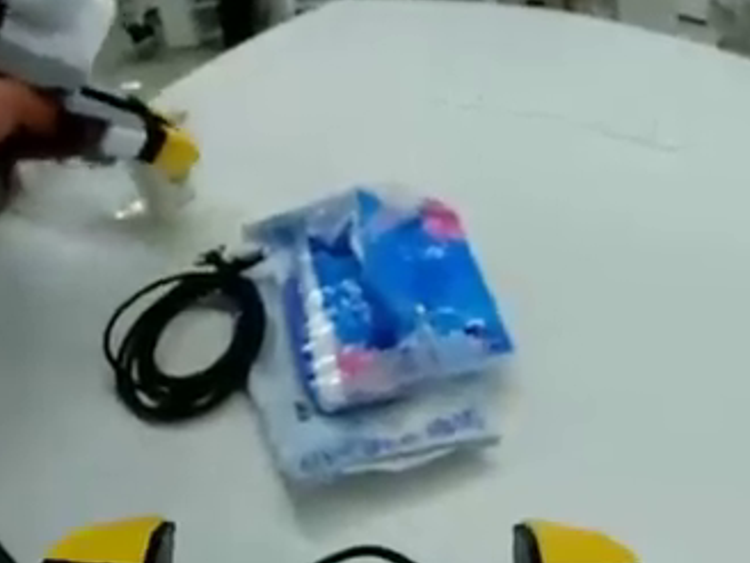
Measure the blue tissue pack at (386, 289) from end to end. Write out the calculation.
True size ≈ 11.9 cm
Edges: (288, 326), (473, 258)
Apparent size = √((473 − 288)² + (326 − 258)²) = 197 px
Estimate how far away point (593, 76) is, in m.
0.545
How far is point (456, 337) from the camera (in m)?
0.238
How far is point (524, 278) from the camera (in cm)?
30.3
